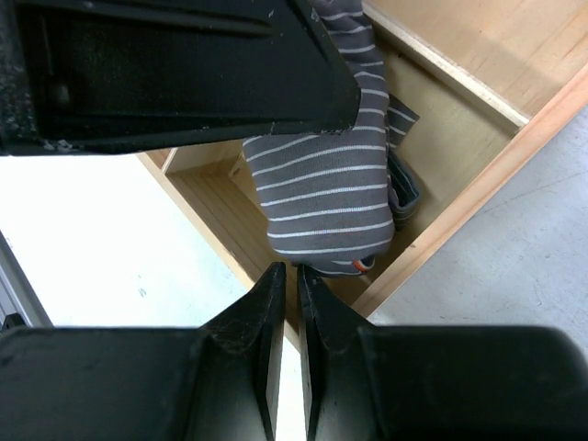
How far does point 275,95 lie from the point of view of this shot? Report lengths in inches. 3.6 in.
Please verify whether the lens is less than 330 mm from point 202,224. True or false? True.
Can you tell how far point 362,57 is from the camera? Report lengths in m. 0.122 m.
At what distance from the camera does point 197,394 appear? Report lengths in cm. 3.2 cm.
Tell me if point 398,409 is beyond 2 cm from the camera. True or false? True.
